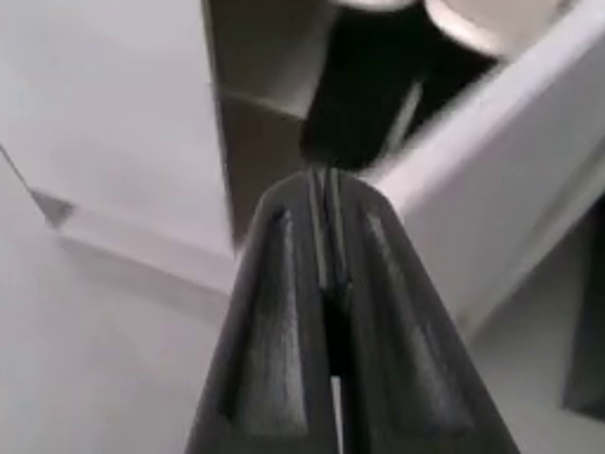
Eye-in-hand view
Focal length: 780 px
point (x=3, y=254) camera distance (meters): 1.062
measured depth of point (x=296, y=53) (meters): 0.737
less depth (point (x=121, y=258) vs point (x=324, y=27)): point (x=324, y=27)
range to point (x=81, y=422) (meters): 0.988
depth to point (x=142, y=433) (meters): 0.981
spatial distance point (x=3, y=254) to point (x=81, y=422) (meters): 0.265
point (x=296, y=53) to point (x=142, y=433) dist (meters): 0.537
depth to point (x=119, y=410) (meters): 0.990
